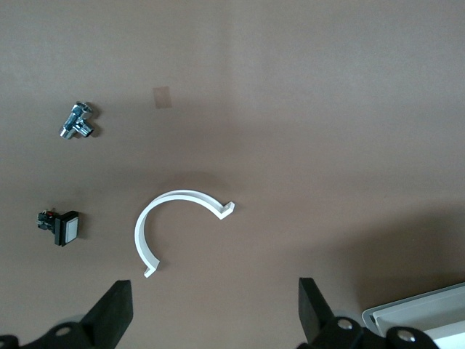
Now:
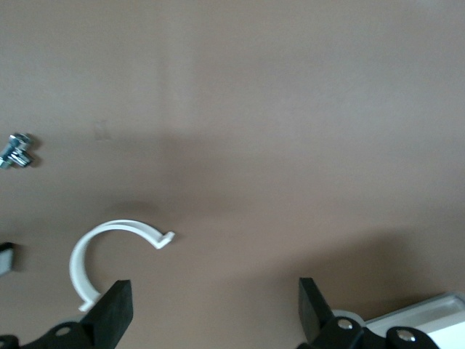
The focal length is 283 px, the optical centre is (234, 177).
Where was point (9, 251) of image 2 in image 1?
[76, 220]
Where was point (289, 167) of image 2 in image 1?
[359, 135]
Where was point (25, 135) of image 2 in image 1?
[86, 104]
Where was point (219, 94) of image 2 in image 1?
[287, 56]
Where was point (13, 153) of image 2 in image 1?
[76, 123]
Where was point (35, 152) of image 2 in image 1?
[96, 121]
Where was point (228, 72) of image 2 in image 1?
[299, 30]
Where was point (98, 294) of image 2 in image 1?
[159, 261]
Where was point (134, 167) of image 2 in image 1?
[195, 136]
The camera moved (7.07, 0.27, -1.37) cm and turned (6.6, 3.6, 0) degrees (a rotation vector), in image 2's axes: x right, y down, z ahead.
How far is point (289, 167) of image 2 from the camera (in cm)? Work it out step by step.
In image 1: (359, 135)
Lens distortion: small
With the camera's turn undone = (359, 135) rotated by (-6.6, -3.6, 0) degrees = (337, 169)
Parallax in x = 337 − 289 = 48 px
Pixels from centre = 337 − 234 = 103 px
Depth = (focal length × move right − pixels from centre × move ahead) ÷ parallax = (283 × 7.07 − 103 × (-1.37)) ÷ 48 = (2000.81 − (-141.11)) ÷ 48 = 2141.92 ÷ 48 = 44.6 cm
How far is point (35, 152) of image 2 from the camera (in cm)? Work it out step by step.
In image 1: (96, 121)
Lens distortion: small
With the camera's turn undone = (96, 121) rotated by (-6.6, -3.6, 0) degrees = (76, 153)
Parallax in x = 76 − 35 = 41 px
Pixels from centre = 76 − 234 = -158 px
Depth = (focal length × move right − pixels from centre × move ahead) ÷ parallax = (283 × 7.07 − (-158) × (-1.37)) ÷ 41 = (2000.81 − 216.46) ÷ 41 = 1784.35 ÷ 41 = 43.5 cm
